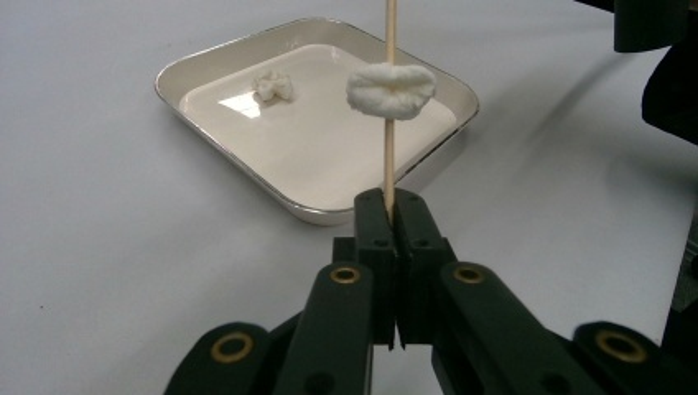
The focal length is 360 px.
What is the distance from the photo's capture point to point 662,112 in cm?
19.0

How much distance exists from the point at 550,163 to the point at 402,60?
119 millimetres

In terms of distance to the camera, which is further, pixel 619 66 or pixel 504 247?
pixel 619 66

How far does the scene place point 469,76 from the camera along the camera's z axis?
277 mm

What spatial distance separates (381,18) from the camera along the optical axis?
1.080ft

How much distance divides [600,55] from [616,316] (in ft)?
0.927

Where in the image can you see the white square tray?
[249, 165]

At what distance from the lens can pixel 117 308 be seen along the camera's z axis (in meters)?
0.131

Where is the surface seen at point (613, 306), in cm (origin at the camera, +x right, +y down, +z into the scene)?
(11.6, 4.8, 15.6)

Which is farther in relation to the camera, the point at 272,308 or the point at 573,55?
the point at 573,55

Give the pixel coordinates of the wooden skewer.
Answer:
[390, 148]

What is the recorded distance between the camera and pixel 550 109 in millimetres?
258

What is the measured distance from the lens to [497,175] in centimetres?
20.5

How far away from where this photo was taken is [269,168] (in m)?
0.185

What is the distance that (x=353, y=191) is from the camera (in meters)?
0.181

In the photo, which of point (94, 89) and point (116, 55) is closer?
point (94, 89)

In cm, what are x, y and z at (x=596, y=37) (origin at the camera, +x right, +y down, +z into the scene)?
(25.0, -16.3, 35.8)

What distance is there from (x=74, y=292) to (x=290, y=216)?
88 mm

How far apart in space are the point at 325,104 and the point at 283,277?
0.121 metres
